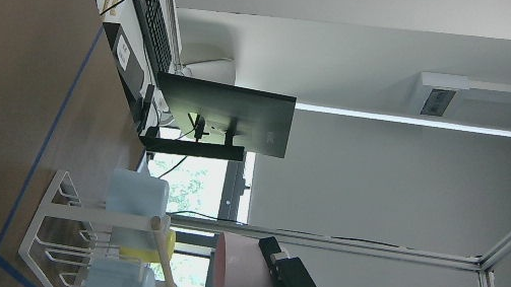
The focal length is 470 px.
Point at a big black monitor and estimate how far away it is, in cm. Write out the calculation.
Pixel: (227, 117)
Opposite edges: (169, 106), (290, 129)
Size in the image = sqrt((290 - 169)^2 + (129 - 106)^2) = 123 px
Physical size: about 31.1 cm
Depth = focal length * physical size / size in the image = 470 * 31.1 / 123 = 118.8 cm
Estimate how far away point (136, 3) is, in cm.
125.7
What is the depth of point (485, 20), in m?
2.31
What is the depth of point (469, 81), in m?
2.50
